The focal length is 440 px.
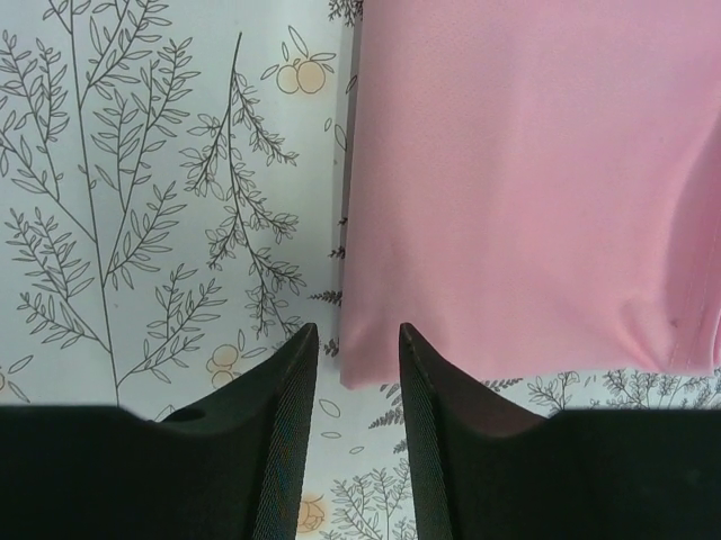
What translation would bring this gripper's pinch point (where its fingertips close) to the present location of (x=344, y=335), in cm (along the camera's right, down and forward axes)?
(-0.5, 0.5, 2.7)

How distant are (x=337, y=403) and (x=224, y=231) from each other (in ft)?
0.28

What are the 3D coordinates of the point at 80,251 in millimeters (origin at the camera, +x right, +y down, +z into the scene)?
(-92, -8, 144)

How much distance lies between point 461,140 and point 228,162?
0.08m

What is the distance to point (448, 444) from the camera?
0.201 feet

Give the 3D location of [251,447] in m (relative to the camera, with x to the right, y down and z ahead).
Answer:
(-0.015, 0.024, 0.062)

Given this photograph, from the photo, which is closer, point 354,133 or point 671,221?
point 354,133

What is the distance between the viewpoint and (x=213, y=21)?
0.14 m

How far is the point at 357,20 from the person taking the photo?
0.15 metres

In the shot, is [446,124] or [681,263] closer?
[446,124]

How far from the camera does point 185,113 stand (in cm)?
14.1

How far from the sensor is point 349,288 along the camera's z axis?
0.17 m

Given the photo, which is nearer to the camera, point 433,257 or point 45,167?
point 45,167

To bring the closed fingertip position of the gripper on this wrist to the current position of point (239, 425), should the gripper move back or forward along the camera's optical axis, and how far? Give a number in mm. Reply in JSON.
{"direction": "back", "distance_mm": 84}

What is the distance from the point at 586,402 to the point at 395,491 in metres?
0.11

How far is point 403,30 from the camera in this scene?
0.485 feet

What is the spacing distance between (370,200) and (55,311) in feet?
0.37

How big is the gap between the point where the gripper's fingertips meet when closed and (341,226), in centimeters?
4.1

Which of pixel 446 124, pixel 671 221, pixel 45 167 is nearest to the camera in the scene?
pixel 45 167

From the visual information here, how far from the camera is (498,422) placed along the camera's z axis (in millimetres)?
70

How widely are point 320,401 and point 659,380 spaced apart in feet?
0.61

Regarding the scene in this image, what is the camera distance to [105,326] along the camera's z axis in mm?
153

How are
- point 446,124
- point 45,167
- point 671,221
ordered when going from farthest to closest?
point 671,221 > point 446,124 > point 45,167

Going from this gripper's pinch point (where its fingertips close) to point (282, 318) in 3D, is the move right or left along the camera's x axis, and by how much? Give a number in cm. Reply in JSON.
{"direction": "left", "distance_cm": 2.9}

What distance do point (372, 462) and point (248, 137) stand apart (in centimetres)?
14.7

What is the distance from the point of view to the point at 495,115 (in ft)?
0.54

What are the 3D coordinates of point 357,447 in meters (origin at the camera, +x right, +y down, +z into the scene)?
(-0.001, 0.076, 0.195)
